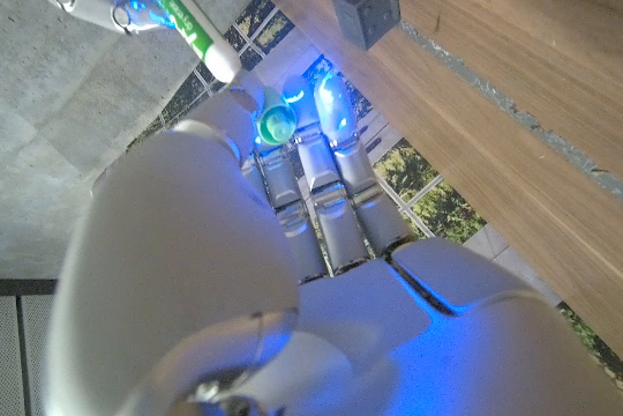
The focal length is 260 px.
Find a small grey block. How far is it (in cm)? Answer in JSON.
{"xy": [369, 17], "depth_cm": 30.6}
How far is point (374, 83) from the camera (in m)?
0.519
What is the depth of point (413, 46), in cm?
33.5
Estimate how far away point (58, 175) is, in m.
0.910
